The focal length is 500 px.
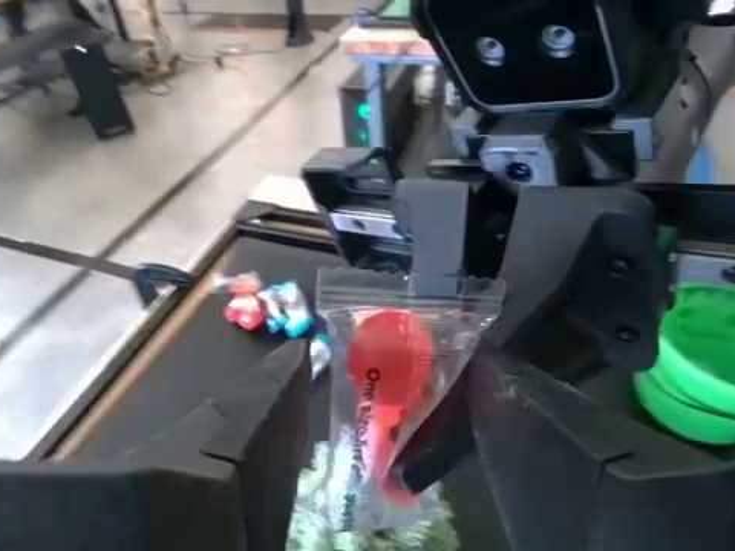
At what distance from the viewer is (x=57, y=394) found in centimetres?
169.3

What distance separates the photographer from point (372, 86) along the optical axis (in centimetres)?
170.1

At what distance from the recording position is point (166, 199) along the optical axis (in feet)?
8.532

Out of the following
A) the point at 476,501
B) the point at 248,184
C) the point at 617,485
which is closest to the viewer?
the point at 617,485

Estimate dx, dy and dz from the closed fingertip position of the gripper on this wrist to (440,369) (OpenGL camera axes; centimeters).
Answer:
(1.0, -0.1, -0.1)

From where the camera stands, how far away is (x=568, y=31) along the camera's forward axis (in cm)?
11.8

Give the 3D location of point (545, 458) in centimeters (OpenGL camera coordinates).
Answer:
(2.6, -2.7, -7.2)

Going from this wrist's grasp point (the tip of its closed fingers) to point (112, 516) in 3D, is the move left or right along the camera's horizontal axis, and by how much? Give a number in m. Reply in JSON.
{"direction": "left", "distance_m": 0.024}

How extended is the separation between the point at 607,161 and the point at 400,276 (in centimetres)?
6.3

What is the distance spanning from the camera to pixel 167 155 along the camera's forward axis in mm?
2968

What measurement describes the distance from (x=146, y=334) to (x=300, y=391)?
65.6 cm

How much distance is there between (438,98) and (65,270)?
2.066 metres

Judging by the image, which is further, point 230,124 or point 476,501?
point 230,124

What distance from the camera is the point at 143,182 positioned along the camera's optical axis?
2758 millimetres

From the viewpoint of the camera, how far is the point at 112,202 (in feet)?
8.622

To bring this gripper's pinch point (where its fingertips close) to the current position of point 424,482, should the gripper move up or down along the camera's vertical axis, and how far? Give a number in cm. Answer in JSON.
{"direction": "down", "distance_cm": 2.6}

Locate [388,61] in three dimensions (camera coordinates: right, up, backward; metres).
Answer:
(0.065, 0.690, -1.604)

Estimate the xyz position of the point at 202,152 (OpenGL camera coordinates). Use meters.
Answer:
(-1.000, 0.746, -2.966)

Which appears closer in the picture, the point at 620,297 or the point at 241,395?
the point at 241,395

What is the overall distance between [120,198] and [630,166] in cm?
291.8

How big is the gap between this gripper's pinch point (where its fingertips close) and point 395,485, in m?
0.026

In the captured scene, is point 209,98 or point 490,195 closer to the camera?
point 490,195

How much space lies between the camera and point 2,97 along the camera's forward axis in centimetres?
316.2

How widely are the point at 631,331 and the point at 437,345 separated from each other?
0.057 m

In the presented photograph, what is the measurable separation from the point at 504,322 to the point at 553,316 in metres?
0.018

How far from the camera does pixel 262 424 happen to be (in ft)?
0.216

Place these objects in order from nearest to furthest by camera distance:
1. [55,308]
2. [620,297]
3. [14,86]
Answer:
[620,297], [55,308], [14,86]
